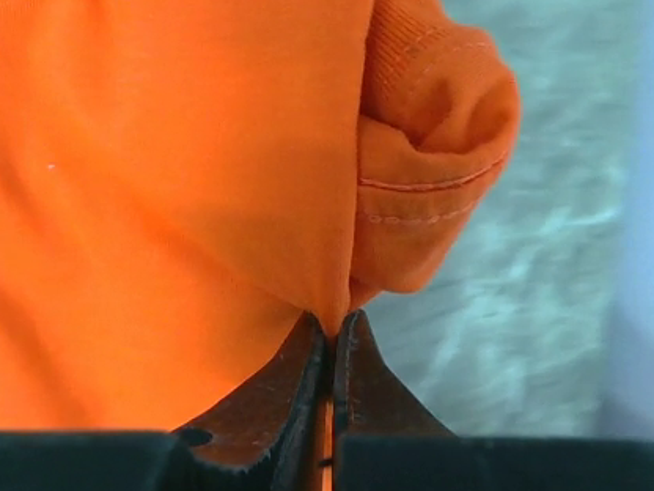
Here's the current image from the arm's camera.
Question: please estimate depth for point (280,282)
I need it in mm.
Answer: Approximately 142 millimeters

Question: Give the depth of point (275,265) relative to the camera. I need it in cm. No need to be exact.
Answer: Approximately 14 centimeters

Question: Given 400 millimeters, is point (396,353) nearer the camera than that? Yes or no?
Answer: Yes

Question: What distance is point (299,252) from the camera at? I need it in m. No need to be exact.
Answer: Approximately 0.14 meters

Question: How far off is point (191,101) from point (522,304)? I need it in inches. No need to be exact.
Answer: Approximately 8 inches

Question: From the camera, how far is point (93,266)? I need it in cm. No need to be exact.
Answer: Approximately 16 centimeters

